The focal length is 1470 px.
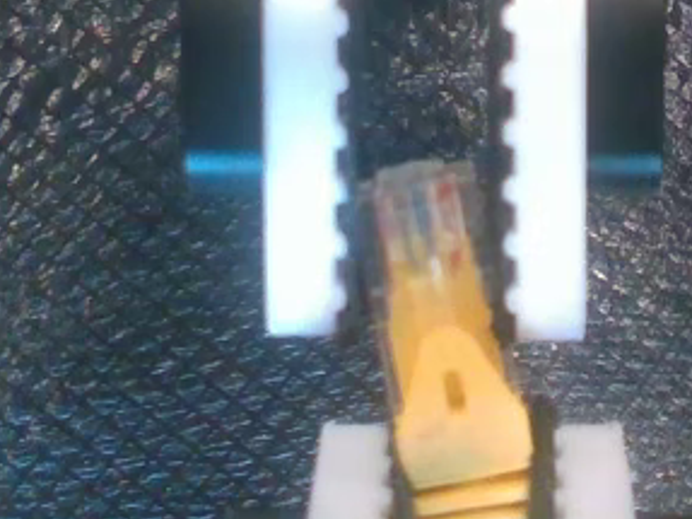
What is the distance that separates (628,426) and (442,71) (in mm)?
126

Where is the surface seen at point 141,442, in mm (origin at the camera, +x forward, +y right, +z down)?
(458, -61, 55)

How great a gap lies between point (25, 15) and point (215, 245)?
94 millimetres

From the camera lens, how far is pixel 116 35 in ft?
1.531

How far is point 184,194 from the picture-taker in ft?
1.523

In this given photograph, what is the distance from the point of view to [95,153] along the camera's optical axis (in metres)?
0.465

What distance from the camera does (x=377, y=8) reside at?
466 millimetres

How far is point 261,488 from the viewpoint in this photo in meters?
0.233

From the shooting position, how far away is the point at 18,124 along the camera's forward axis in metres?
0.466

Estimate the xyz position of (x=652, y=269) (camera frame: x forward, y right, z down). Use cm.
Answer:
(45.9, 9.6, 0.3)

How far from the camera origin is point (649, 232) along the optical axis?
0.459m

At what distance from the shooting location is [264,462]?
45.6cm

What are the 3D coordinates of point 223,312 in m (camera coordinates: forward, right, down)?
(0.460, -0.037, 0.016)

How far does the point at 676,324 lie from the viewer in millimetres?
458
